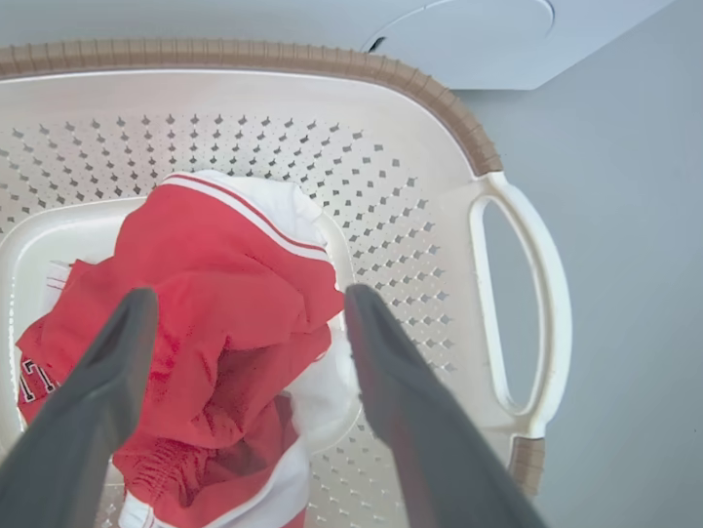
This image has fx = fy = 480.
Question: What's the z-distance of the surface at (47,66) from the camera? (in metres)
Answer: 0.193 m.

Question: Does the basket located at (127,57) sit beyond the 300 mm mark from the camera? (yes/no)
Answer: No.

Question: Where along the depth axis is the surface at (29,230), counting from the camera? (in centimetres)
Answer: 29.3 cm.

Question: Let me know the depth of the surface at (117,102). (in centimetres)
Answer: 22.5 cm.

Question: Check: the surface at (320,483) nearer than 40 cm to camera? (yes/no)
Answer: Yes.

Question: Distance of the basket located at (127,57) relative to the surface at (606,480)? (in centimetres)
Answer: 45.4 cm.

